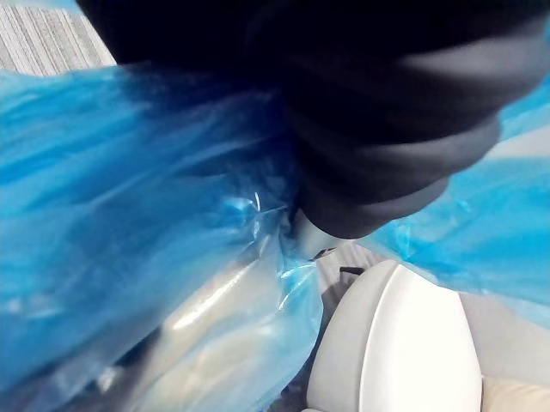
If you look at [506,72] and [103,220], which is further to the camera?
[103,220]

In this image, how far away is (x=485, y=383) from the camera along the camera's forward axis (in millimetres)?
714

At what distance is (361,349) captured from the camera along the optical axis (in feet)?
1.96

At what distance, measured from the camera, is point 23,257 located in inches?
4.26

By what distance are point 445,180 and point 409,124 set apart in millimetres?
40

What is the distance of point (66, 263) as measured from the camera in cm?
11.6

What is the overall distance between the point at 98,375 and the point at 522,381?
1095 millimetres

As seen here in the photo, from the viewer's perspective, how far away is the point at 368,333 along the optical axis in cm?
60.9

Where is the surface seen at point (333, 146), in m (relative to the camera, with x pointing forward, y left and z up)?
(0.085, -0.017, 0.022)

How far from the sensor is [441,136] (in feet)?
0.24

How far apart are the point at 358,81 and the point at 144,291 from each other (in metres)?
0.13

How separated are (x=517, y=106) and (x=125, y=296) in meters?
0.22

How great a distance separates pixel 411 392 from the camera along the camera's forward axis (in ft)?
1.69

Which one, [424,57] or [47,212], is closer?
[424,57]

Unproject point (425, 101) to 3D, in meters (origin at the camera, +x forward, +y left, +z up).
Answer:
(0.063, -0.034, 0.027)

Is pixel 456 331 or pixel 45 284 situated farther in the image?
pixel 456 331

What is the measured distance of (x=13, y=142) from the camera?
11.4cm

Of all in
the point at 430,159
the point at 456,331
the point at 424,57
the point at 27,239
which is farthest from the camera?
the point at 456,331

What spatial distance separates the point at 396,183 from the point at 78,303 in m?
0.14

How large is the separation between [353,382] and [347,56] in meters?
0.66

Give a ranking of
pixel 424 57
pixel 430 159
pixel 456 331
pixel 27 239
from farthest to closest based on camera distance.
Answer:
pixel 456 331 → pixel 27 239 → pixel 430 159 → pixel 424 57

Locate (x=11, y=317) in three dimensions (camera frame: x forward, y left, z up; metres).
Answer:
(0.102, 0.107, -0.041)

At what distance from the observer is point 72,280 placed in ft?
0.38
